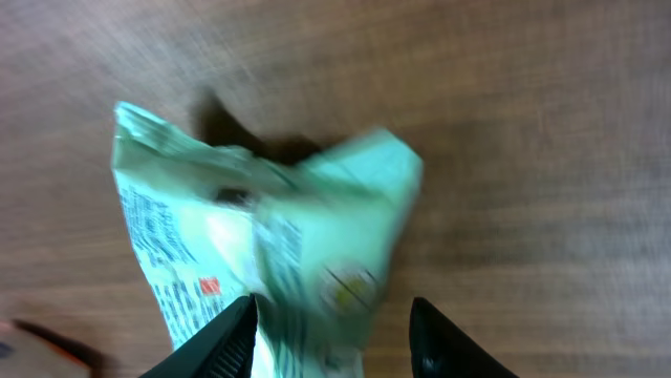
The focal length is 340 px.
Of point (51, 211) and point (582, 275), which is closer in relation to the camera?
point (582, 275)

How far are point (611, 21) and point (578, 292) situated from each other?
72mm

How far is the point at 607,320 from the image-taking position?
0.100 meters

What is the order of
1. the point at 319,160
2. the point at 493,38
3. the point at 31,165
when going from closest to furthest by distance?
1. the point at 493,38
2. the point at 319,160
3. the point at 31,165

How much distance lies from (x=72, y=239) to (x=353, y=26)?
13.7 centimetres

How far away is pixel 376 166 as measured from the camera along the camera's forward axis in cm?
9.5

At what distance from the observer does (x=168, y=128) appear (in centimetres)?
10.4

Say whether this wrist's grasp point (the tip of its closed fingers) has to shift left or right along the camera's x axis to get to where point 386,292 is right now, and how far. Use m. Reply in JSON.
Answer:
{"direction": "right", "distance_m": 0.018}

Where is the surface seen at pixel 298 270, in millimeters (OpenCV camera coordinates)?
(-9, 22, 91)

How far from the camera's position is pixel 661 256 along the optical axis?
0.090 meters

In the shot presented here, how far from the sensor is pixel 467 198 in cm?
9.6

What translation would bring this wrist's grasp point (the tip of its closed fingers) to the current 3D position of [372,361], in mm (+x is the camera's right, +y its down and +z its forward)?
(15, 29, 30)

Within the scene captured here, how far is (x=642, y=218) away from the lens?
8.8 cm

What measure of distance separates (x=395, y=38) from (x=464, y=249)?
0.206ft

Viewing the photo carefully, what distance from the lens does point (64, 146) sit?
0.393ft

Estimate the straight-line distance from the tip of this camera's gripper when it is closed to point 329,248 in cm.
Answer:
1.9

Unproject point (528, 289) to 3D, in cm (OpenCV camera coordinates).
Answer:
(5.9, 3.0, 10.1)

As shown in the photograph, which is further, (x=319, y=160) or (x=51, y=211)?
(x=51, y=211)

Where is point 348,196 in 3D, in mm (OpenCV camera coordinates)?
(4, 2, 93)

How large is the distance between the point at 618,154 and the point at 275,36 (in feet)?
0.303

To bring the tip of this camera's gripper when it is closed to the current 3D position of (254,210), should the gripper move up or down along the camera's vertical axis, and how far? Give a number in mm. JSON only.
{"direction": "up", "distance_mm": 29}

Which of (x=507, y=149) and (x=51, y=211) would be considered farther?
(x=51, y=211)

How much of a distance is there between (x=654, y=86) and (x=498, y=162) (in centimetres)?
3.6

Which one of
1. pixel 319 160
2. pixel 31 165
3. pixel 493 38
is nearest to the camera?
pixel 493 38

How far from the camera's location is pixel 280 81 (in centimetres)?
9.5

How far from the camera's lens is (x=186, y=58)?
98mm
